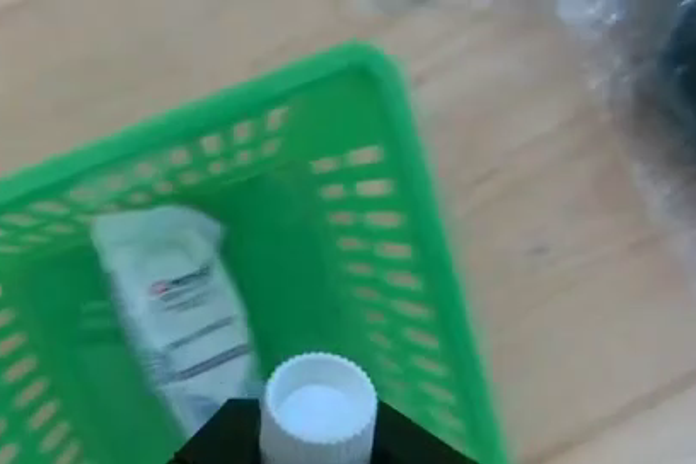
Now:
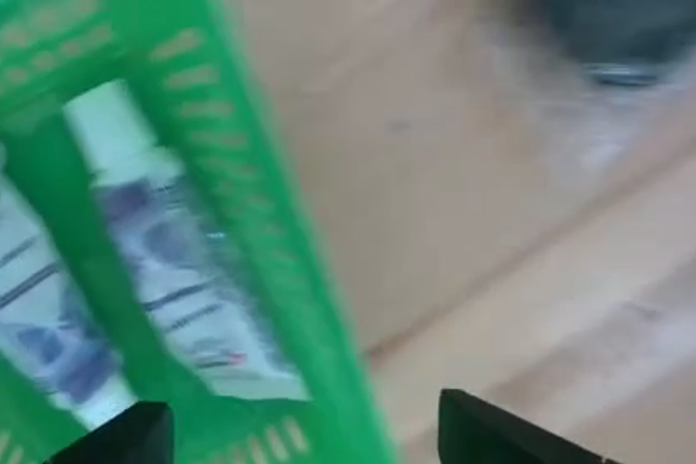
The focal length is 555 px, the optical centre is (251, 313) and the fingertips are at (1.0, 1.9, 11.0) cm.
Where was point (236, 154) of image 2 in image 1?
[396, 261]
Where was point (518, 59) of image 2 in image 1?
[669, 190]
